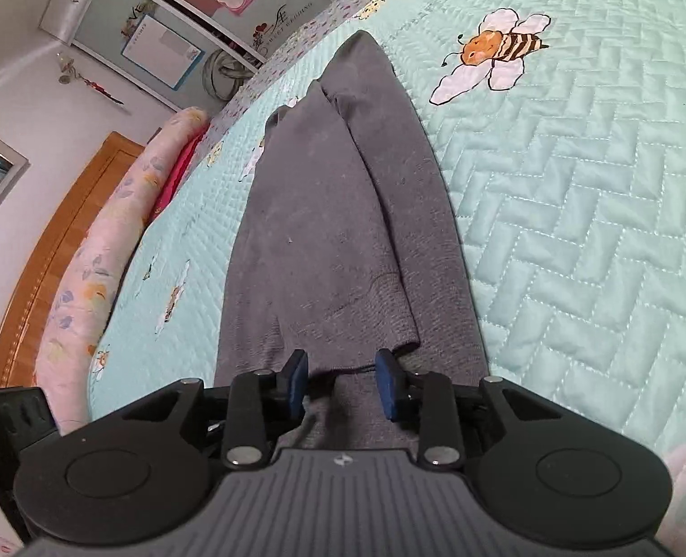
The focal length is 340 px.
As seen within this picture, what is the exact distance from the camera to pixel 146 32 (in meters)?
1.66

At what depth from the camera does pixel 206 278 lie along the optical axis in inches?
17.31

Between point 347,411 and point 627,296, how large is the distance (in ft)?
0.42

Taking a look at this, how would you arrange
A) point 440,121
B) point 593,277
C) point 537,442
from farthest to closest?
point 440,121, point 593,277, point 537,442

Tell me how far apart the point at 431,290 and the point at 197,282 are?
0.40 metres

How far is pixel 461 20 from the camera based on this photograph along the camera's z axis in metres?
0.28

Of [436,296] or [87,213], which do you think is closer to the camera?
[436,296]

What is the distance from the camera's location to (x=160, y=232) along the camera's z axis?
923mm

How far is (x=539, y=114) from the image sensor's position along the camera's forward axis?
0.535 feet

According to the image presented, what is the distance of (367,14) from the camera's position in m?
0.56

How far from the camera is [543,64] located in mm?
173

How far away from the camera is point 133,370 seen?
1.824 ft

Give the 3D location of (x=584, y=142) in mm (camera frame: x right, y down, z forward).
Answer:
(129, -73, 135)

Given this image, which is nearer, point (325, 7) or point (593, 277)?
point (593, 277)

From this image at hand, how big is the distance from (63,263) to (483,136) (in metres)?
1.68

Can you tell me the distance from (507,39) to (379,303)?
0.26m

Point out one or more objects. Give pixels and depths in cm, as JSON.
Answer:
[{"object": "floral bolster", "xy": [97, 272], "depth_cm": 91.2}]

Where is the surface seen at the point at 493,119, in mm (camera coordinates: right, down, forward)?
(99, -106, 190)
